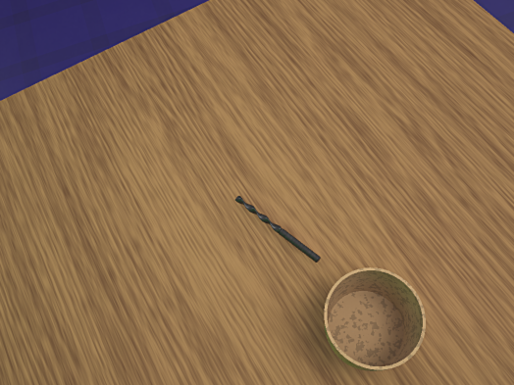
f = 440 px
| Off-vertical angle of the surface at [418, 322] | 3° |
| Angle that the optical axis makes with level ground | 63° |
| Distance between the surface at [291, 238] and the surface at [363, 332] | 6.5 cm |
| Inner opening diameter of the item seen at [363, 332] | 4.4 cm |
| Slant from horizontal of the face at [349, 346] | 0° |
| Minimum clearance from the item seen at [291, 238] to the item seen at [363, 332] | 2.3 cm |
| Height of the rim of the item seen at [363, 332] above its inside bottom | 3.4 cm |
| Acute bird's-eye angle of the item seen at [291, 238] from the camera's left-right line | 41° |
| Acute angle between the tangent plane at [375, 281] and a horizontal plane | 86° |
